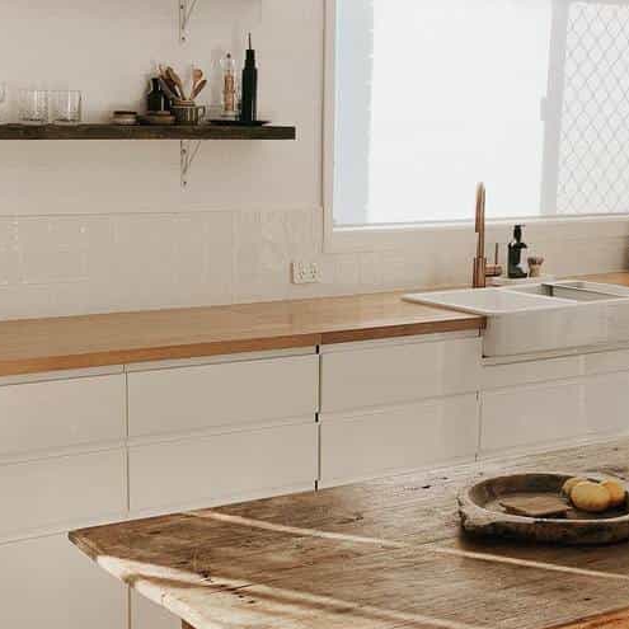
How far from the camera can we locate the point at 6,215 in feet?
13.5

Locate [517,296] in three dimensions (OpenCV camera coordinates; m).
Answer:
(0.75, -0.06, 4.85)

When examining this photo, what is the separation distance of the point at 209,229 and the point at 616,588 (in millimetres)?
2550

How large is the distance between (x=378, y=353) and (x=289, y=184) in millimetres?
871

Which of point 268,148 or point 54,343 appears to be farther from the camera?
point 268,148

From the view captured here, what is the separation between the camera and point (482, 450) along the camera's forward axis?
14.4 ft

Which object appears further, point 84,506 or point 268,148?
point 268,148

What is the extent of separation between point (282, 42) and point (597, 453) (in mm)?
2110

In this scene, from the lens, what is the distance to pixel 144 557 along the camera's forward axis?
2.35 m

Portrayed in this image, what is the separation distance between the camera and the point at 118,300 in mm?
4328

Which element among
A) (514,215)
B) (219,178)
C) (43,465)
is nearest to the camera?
(43,465)

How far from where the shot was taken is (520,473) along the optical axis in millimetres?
2722

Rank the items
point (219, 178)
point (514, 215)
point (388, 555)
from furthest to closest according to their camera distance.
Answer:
point (514, 215), point (219, 178), point (388, 555)

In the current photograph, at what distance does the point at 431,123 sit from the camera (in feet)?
16.8

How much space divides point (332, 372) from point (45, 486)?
955 millimetres

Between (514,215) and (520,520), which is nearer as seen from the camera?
(520,520)

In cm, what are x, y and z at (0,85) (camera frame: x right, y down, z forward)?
(-93, -68, 393)

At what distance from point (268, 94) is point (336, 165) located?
0.42 m

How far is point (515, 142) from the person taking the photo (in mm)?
5348

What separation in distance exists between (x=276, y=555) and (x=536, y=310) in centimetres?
215

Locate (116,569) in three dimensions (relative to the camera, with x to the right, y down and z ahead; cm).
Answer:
(-35, 45, 230)

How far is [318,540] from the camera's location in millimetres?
2454

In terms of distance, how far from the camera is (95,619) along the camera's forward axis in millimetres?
3707
